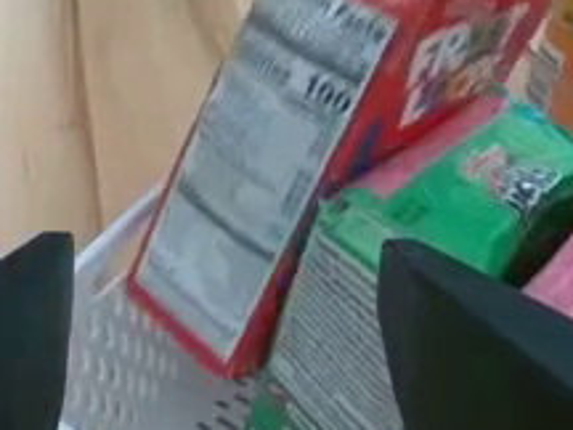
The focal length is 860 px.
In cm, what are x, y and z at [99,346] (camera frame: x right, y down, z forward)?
(-5.2, 3.6, 23.9)

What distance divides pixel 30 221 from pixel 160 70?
0.13 metres

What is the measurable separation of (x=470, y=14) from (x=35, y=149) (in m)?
0.25

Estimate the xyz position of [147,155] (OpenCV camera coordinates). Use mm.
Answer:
(-65, -28, 393)

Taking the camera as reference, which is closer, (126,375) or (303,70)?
(303,70)

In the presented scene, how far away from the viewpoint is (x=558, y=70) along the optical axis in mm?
375

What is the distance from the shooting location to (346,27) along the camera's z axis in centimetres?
18.3

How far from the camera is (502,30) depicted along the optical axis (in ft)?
0.67

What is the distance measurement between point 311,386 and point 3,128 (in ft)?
0.80

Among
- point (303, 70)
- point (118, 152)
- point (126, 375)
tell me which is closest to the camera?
point (303, 70)

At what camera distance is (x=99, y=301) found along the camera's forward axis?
0.757 ft

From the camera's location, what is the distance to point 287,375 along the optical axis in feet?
0.71

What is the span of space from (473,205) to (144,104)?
260 mm

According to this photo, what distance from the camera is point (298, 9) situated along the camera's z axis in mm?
188

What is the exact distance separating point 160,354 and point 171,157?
15.9 centimetres

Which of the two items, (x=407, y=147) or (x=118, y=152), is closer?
(x=407, y=147)

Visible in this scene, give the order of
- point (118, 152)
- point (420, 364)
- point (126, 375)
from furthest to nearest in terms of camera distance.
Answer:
point (118, 152) > point (126, 375) > point (420, 364)

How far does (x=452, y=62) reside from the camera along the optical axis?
7.74 inches

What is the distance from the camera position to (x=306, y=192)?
193 millimetres

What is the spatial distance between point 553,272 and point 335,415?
0.06 metres

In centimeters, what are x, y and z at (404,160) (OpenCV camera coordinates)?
(2.6, -1.3, 19.9)

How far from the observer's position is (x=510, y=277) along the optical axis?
0.19 meters

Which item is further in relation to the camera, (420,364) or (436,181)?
(436,181)
